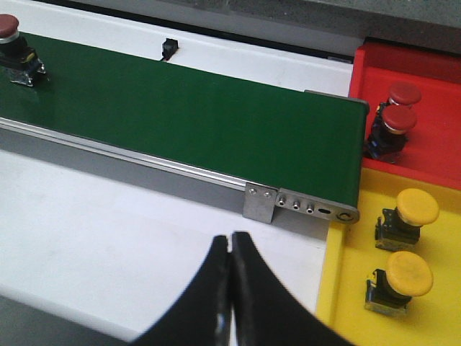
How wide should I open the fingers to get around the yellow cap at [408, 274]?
I'd estimate 36 millimeters.

